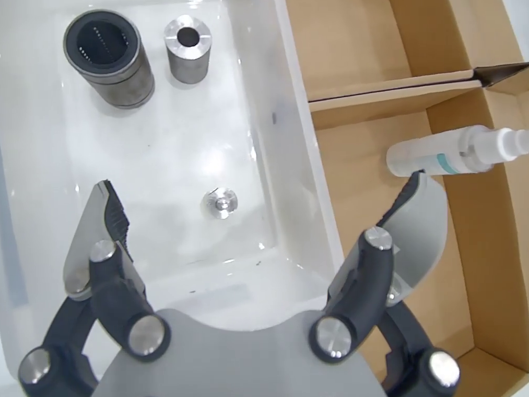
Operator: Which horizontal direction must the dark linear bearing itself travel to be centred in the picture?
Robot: right
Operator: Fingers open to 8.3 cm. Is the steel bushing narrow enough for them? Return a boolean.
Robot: True
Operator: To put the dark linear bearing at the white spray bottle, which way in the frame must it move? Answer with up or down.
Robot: down
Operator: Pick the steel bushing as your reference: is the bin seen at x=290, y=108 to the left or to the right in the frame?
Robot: right
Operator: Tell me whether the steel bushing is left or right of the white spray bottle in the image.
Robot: left
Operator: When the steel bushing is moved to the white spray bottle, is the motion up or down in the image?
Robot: down
